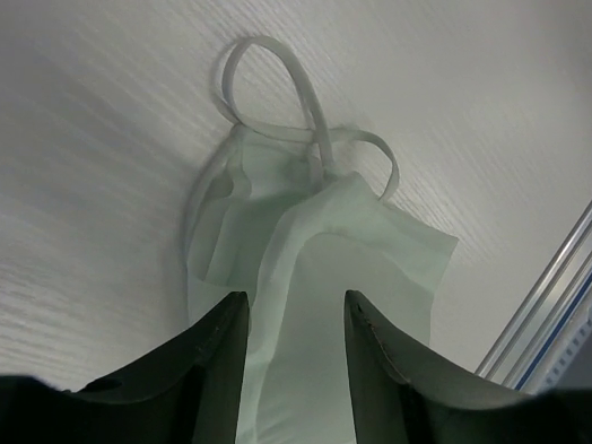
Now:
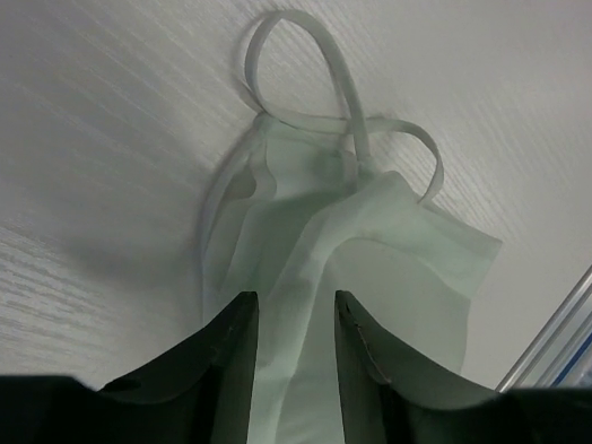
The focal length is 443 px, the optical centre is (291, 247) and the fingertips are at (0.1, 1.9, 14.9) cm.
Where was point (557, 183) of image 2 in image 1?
[508, 189]
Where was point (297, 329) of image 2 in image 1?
[275, 315]
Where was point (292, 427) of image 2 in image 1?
[271, 409]
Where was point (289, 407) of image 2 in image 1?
[268, 389]
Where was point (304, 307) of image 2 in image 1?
[280, 296]
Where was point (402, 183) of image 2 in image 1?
[361, 181]
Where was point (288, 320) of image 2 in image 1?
[267, 308]
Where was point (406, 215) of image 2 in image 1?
[368, 212]
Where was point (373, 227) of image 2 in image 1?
[339, 223]
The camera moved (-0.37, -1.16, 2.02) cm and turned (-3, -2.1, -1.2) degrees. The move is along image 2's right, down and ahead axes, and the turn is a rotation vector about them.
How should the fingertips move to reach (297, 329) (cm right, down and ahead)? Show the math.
In image 1: (275, 315)
Lens distortion: small
With the camera's turn undone = (275, 315) rotated by (3, 2.1, 1.2) degrees = (290, 291)
Shift in y = 291 - 329 = -38 px
Pixels from centre = 291 - 247 = 44 px
Depth = (focal length * move down - pixels from centre * move ahead) / shift = (443 * (-1.16) - 44 * 2.02) / (-38) = (-513.88 - 88.88) / (-38) = -602.76 / (-38) = 15.9 cm
Right of the camera = (x - centre x) * depth / focal length = (297 - 291) * 15.9 / 443 = 0.2 cm
Down from the camera = (y - centre y) * depth / focal length = (329 - 247) * 15.9 / 443 = 2.9 cm
From the fingertips = (right, down, depth) - fingertips = (0.2, 2.9, 15.9) - (0.1, 1.9, 14.9) = (0.1, 1.0, 1.0) cm
Between the fingers? maybe
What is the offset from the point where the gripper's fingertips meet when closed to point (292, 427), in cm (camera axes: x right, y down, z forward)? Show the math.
In image 1: (271, 409)
Lens distortion: small
With the camera's turn undone = (271, 409) rotated by (3, 2.1, 1.2) degrees = (284, 383)
Shift in y = 383 - 427 = -44 px
Pixels from centre = 383 - 247 = 136 px
Depth = (focal length * move down - pixels from centre * move ahead) / shift = (443 * (-1.16) - 136 * 2.02) / (-44) = (-513.88 - 274.72) / (-44) = -788.6 / (-44) = 17.9 cm
Right of the camera = (x - centre x) * depth / focal length = (292 - 291) * 17.9 / 443 = 0.0 cm
Down from the camera = (y - centre y) * depth / focal length = (427 - 247) * 17.9 / 443 = 7.3 cm
From the fingertips = (right, down, depth) - fingertips = (0.0, 7.3, 17.9) - (0.1, 1.9, 14.9) = (-0.1, 5.4, 3.0) cm
Between the fingers? no
